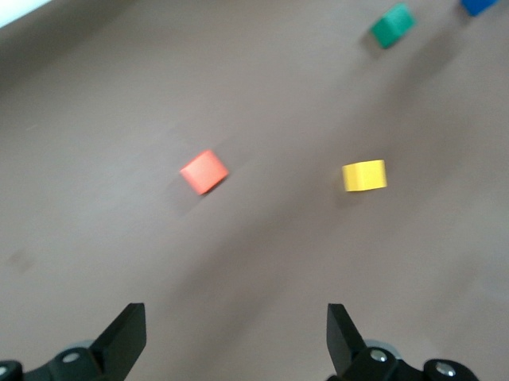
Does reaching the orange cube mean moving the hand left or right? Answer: left
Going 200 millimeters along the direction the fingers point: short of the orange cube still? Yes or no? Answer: yes
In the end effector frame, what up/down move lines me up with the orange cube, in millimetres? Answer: Estimate: 70 millimeters up.
